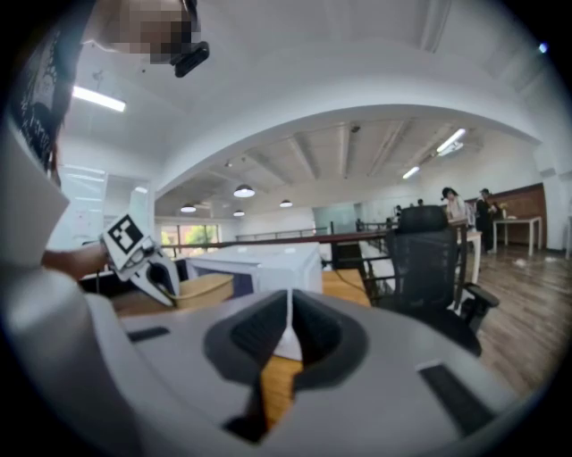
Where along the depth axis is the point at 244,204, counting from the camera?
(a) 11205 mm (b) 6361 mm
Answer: b
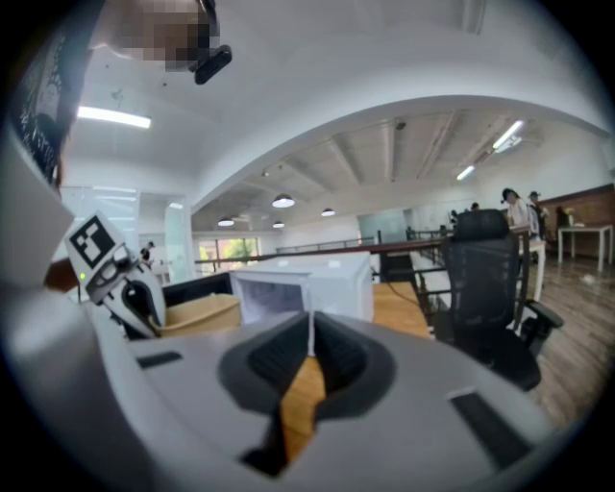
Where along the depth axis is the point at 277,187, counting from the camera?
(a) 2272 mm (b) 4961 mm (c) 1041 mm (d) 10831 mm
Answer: b
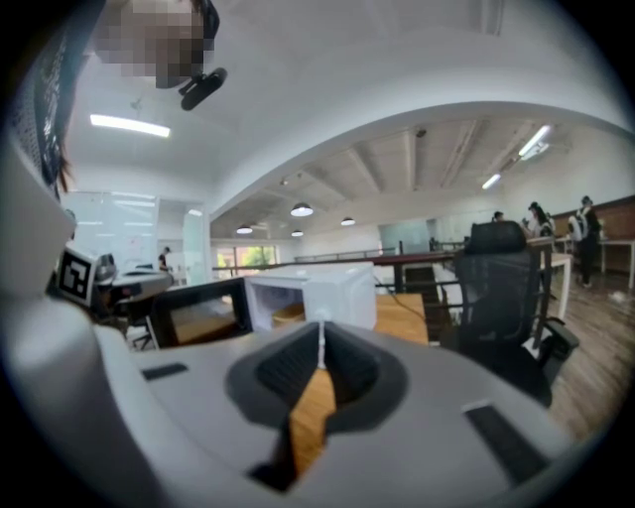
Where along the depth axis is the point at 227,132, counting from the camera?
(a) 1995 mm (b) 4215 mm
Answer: a
